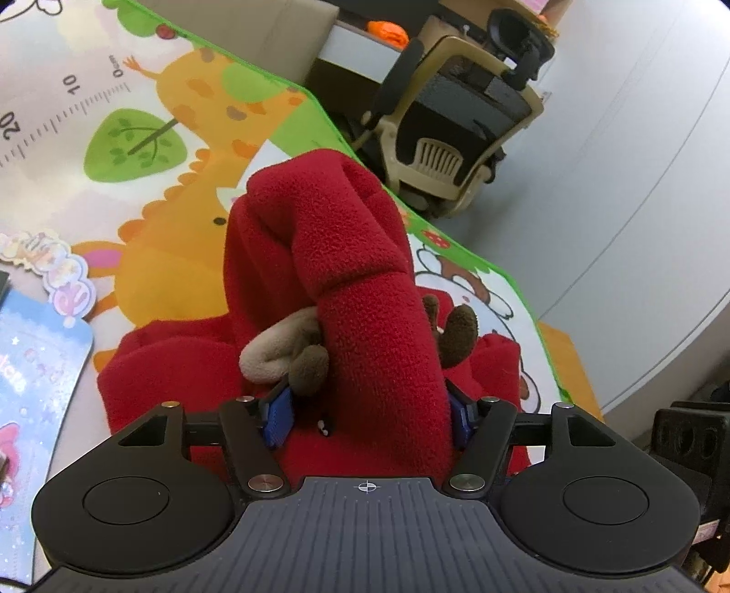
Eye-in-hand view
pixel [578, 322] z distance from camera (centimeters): 84
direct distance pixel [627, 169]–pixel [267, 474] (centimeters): 114
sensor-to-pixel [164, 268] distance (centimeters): 25
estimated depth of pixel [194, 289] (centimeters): 25
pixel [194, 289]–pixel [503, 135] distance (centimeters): 114
